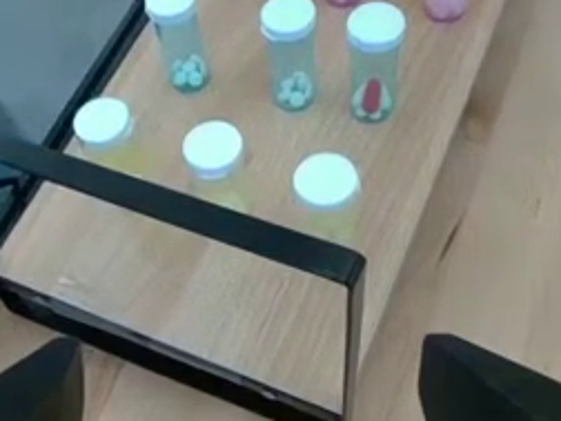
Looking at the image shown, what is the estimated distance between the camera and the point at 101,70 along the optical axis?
0.49 meters

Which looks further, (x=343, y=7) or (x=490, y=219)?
(x=343, y=7)

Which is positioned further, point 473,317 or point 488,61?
point 488,61

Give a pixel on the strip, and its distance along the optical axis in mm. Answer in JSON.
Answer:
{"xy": [156, 206], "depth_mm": 219}

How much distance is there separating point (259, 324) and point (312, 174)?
7.9 centimetres

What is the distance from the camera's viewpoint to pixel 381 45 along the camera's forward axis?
34.7 centimetres

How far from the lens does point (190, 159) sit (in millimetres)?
318

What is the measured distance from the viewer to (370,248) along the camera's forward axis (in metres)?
0.36

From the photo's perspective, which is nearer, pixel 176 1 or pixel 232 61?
pixel 176 1

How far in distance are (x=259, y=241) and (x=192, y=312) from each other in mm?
148

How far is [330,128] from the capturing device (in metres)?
0.40

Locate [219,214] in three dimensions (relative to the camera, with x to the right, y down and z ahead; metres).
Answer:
(-0.019, 0.001, 0.215)

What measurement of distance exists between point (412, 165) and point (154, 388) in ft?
0.58

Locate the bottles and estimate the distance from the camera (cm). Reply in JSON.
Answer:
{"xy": [286, 50], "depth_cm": 36.7}

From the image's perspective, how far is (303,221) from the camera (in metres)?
0.37

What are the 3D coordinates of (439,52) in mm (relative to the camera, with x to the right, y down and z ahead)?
(88, -88, 421)

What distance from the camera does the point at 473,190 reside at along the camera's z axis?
16.75 inches

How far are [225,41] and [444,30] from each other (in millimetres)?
126

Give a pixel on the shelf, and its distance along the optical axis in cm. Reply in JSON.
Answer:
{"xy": [493, 3], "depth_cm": 43.7}

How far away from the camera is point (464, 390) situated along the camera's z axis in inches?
3.95
